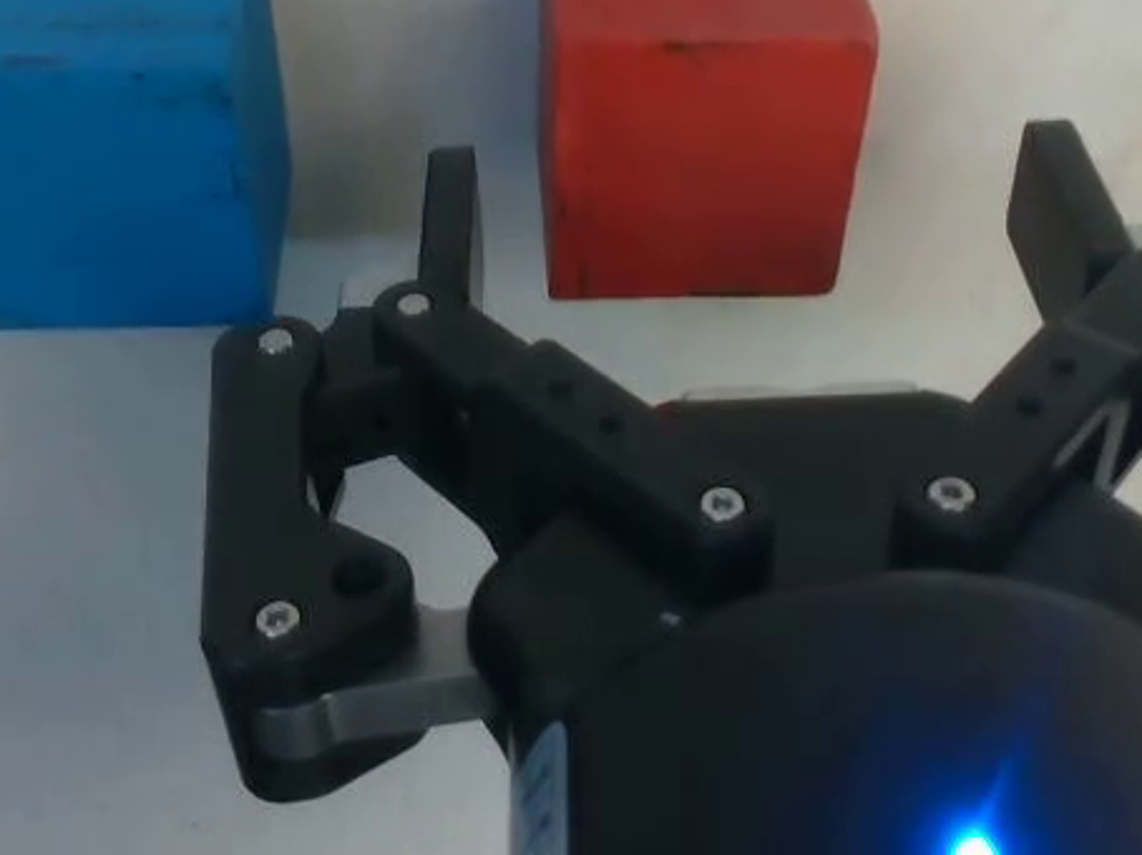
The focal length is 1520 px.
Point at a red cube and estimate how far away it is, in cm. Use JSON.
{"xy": [705, 89], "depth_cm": 22.9}
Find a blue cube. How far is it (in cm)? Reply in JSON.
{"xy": [91, 121], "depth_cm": 22.7}
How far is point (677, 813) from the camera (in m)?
0.108
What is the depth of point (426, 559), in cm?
36.7
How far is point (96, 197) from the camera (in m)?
0.235
